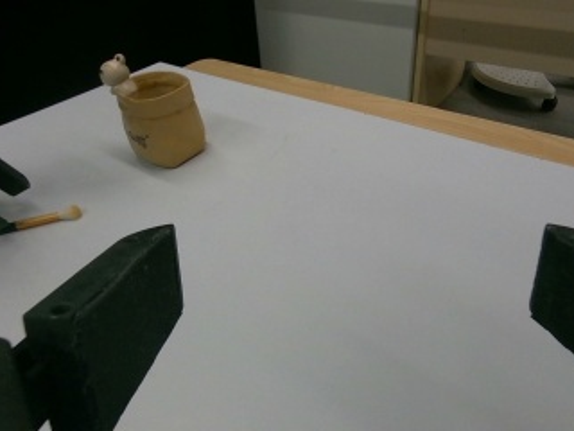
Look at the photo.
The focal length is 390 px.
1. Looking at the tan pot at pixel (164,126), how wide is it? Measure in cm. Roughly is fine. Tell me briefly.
The tan pot at pixel (164,126) is roughly 7cm across.
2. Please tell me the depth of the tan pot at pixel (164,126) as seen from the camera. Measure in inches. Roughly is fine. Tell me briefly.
The tan pot at pixel (164,126) has a depth from the camera of 15in.
